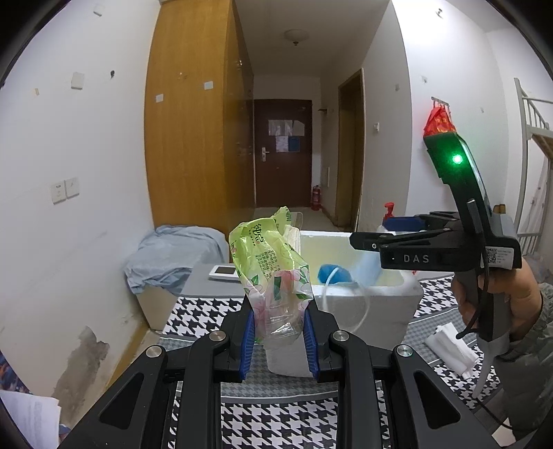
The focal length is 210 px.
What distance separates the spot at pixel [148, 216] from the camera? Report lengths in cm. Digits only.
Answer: 133
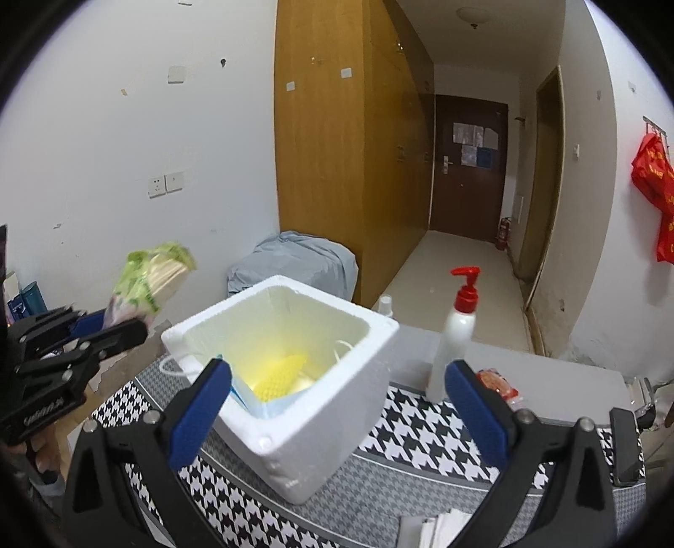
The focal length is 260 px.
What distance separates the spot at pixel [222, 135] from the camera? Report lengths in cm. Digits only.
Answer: 105
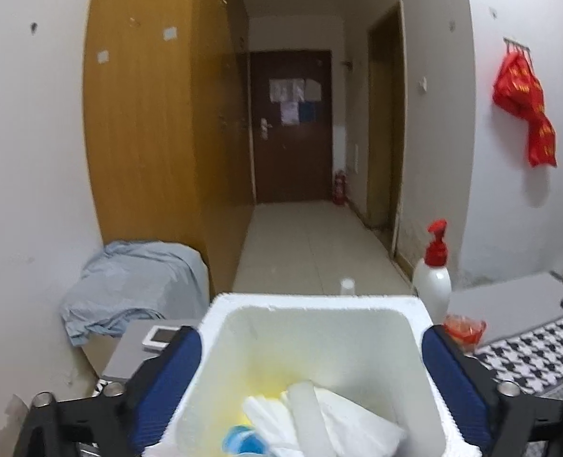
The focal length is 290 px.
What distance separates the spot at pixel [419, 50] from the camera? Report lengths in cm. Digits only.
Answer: 145
